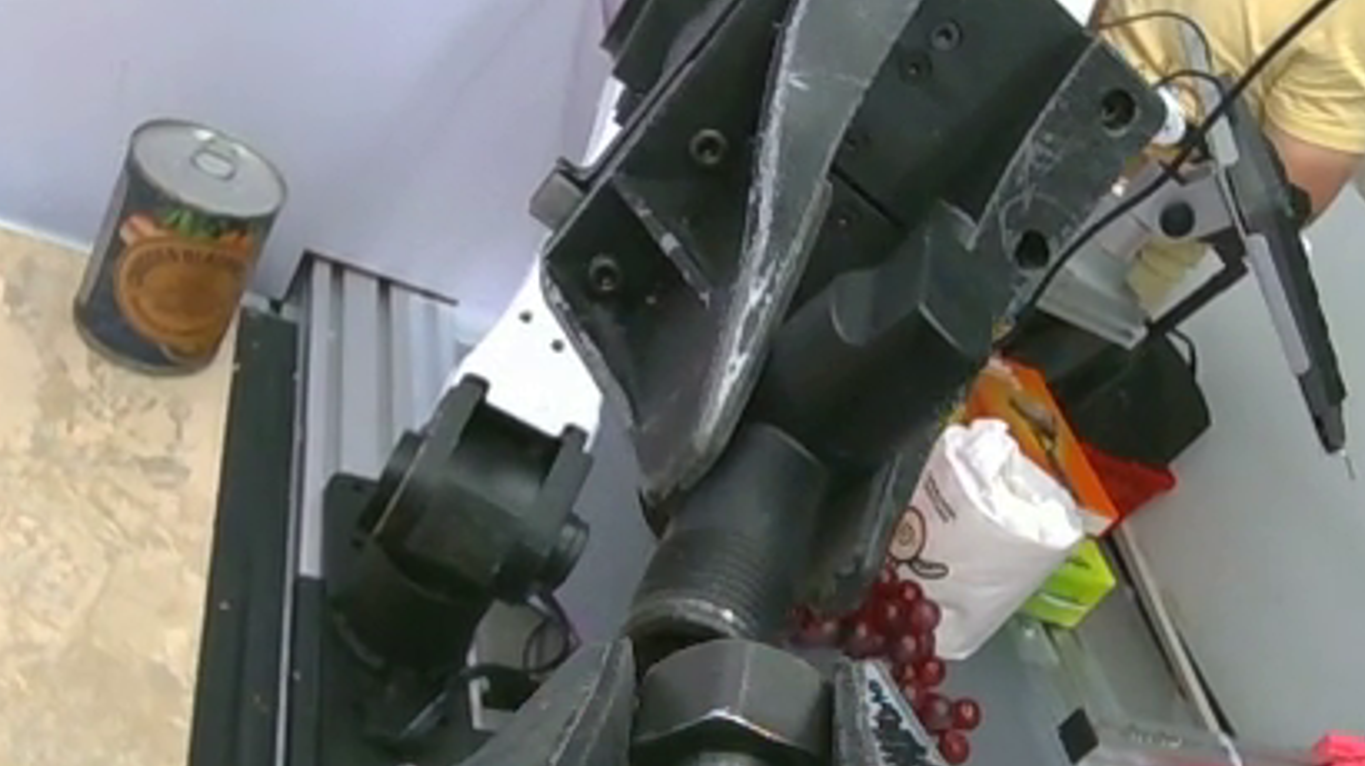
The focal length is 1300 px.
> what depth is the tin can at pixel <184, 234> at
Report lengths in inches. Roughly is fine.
24
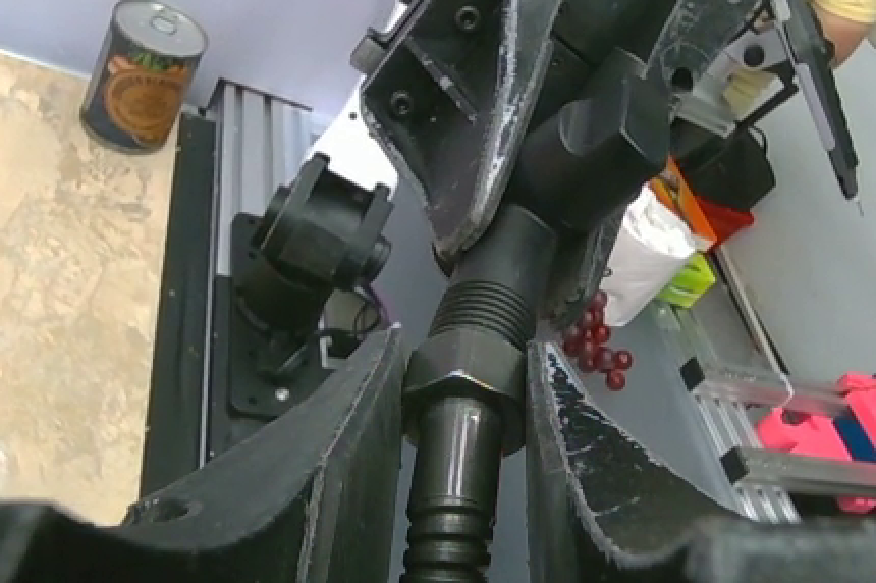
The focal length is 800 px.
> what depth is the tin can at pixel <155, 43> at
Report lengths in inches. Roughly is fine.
25
